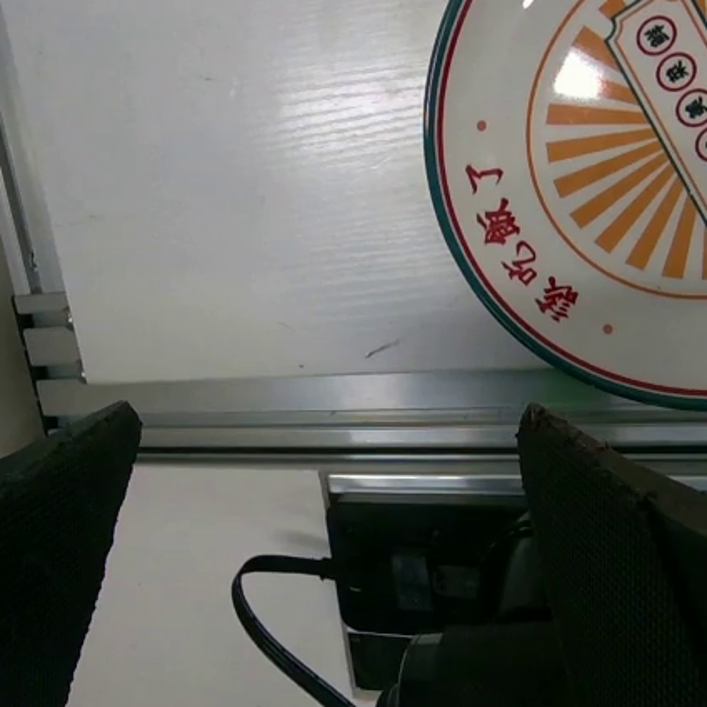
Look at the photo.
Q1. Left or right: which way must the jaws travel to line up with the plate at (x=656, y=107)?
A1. right

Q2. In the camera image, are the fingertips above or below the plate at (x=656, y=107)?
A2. below

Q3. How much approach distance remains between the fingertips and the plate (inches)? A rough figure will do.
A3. 5

